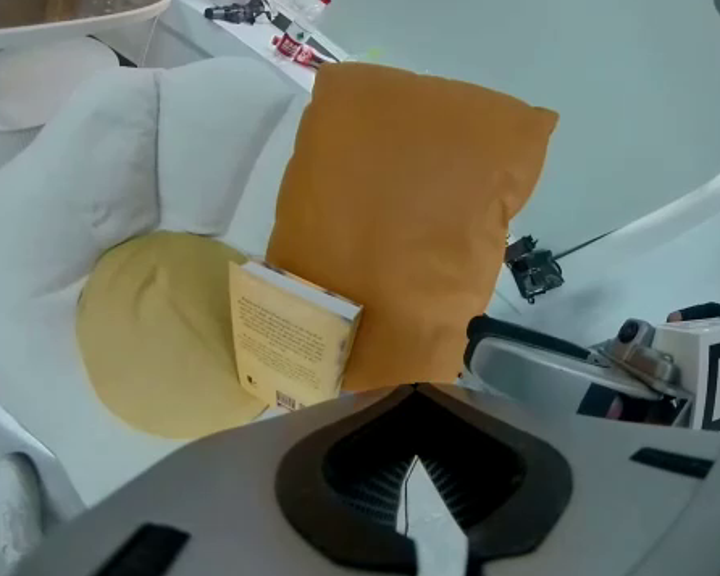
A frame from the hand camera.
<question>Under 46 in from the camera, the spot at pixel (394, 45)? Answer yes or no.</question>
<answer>yes</answer>
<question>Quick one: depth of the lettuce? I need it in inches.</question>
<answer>not found</answer>
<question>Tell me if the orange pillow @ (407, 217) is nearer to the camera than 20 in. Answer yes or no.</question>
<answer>yes</answer>
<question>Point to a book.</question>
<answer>(293, 334)</answer>
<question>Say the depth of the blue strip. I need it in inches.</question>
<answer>not in the image</answer>
